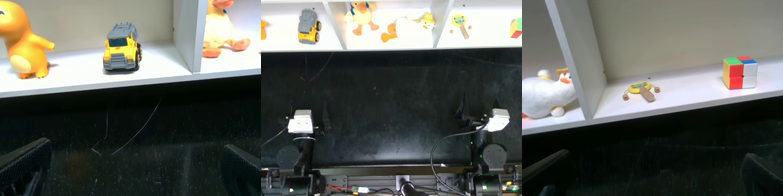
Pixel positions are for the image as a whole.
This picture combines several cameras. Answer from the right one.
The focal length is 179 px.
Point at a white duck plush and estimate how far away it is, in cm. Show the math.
Pixel: (541, 95)
Edge pixels: (528, 78), (534, 118)
Size in pixels = √((534 - 528)² + (118 - 78)²) = 40 px
Actual size ≈ 7.2 cm
Distance = focal length × actual size / size in pixels = 179 × 7.2 / 40 = 32.2 cm
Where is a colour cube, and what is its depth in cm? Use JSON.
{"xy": [740, 73], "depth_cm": 32.6}
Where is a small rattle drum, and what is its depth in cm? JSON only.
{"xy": [640, 89], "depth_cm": 37.1}
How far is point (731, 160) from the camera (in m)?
0.301
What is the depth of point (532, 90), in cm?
30.0
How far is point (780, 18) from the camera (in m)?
0.433
